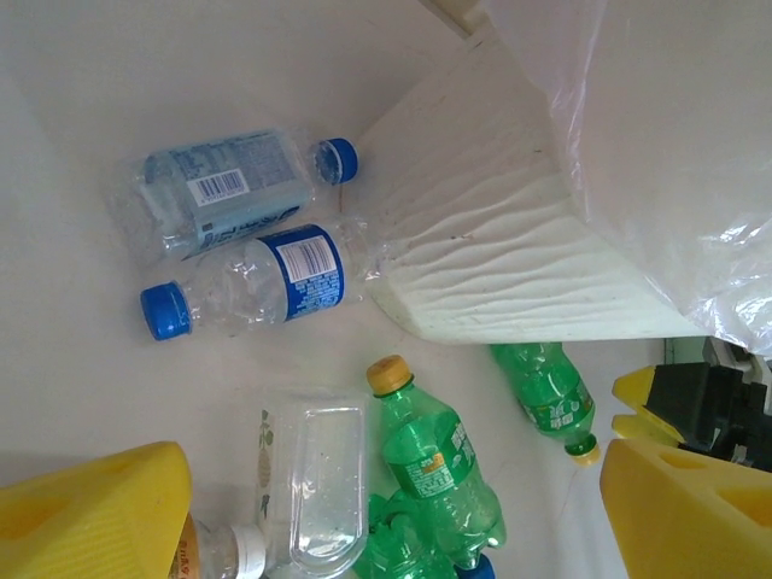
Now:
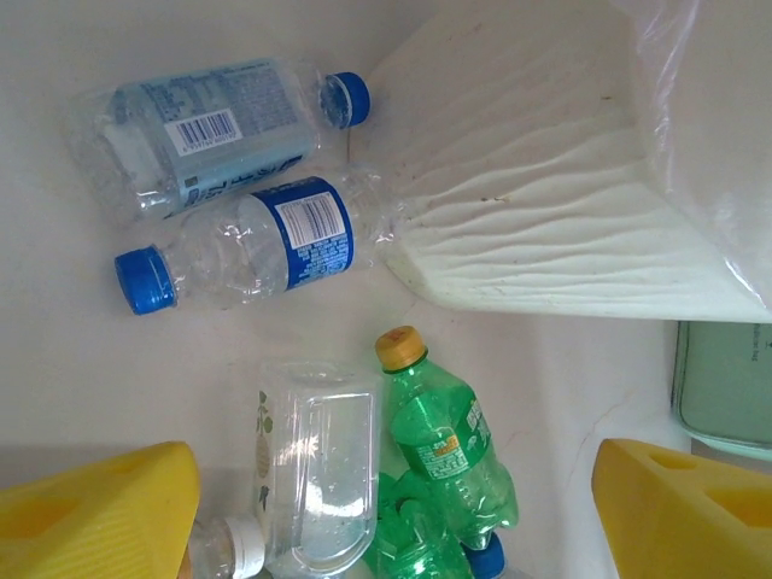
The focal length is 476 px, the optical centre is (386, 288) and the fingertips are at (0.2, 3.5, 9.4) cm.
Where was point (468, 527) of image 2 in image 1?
[460, 550]
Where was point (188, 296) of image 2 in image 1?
[202, 324]
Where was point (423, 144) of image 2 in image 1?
[402, 194]
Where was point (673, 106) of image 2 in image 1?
[582, 155]
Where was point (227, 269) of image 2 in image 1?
[235, 300]
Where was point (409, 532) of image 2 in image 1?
[399, 545]
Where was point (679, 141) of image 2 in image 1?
[592, 181]
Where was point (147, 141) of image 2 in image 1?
[172, 195]
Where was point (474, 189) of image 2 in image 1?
[445, 230]
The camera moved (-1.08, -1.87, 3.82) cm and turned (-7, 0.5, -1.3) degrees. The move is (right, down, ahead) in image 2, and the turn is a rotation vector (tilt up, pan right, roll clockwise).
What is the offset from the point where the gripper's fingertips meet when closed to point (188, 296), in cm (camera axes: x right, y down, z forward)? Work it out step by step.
In image 1: (202, 324)
Lens distortion: small
With the camera's turn undone = (202, 324) rotated by (7, -0.5, 1.3) degrees = (197, 262)
Parallax in y = 262 - 296 = -34 px
Pixels from centre = 262 - 288 = -26 px
Depth = (focal length * move down - pixels from centre * move ahead) / parallax = (476 * (-1.87) - (-26) * 3.82) / (-34) = (-890.12 - (-99.32)) / (-34) = -790.8 / (-34) = 23.3 cm
Right of the camera = (x - centre x) * depth / focal length = (188 - 386) * 23.3 / 476 = -9.7 cm
Down from the camera = (y - centre y) * depth / focal length = (296 - 288) * 23.3 / 476 = 0.4 cm
Offset = (right, down, depth) - fingertips = (-9.7, 0.4, 23.3) - (0.2, 3.5, 9.4) = (-9.9, -3.1, 13.9) cm
Between the fingers? no
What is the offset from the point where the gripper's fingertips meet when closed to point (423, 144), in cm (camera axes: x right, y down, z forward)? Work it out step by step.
In image 1: (402, 194)
Lens distortion: small
With the camera's turn undone = (402, 194) rotated by (7, -0.5, 1.3) degrees = (401, 132)
Parallax in x = 401 - 423 = -22 px
Pixels from centre = 401 - 386 = 15 px
Depth = (focal length * move right - pixels from centre * move ahead) / parallax = (476 * (-1.08) - 15 * 3.82) / (-22) = (-514.08 - 57.3) / (-22) = -571.38 / (-22) = 26.0 cm
Right of the camera = (x - centre x) * depth / focal length = (423 - 386) * 26.0 / 476 = 2.0 cm
Down from the camera = (y - centre y) * depth / focal length = (144 - 288) * 26.0 / 476 = -7.9 cm
Offset = (right, down, depth) - fingertips = (2.0, -7.9, 26.0) - (0.2, 3.5, 9.4) = (1.8, -11.4, 16.6) cm
Between the fingers? no
